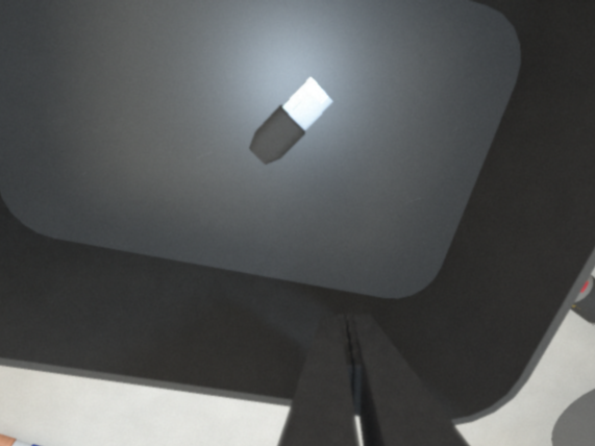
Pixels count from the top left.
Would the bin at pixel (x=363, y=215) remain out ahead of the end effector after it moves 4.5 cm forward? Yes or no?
Yes
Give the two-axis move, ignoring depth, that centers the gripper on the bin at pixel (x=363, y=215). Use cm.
right by 1.3; up by 1.9
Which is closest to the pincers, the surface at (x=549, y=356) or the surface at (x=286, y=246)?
surface at (x=286, y=246)
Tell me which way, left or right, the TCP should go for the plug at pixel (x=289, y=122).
left
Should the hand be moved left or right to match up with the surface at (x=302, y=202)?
left
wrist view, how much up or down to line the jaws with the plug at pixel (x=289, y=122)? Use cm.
up by 5.9
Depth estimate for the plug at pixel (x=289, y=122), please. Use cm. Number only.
14.2
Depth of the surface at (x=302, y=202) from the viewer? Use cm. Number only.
16.9
